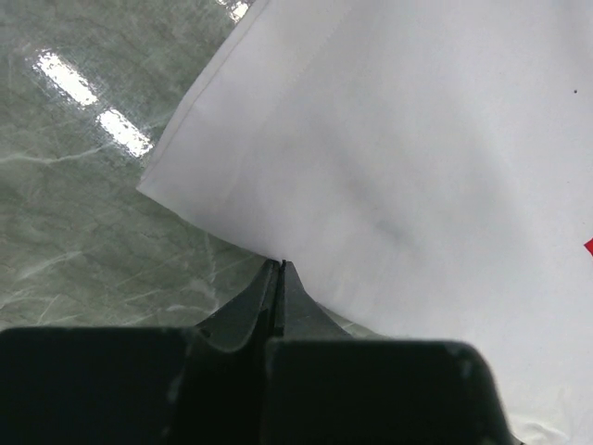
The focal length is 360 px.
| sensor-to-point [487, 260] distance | 0.204 m. |
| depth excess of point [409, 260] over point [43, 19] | 0.074 m. |
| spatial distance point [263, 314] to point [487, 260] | 0.164 m. |
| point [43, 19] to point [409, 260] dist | 0.183 m. |
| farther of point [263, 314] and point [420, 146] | Point [420, 146]. |
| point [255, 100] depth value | 0.143 m. |
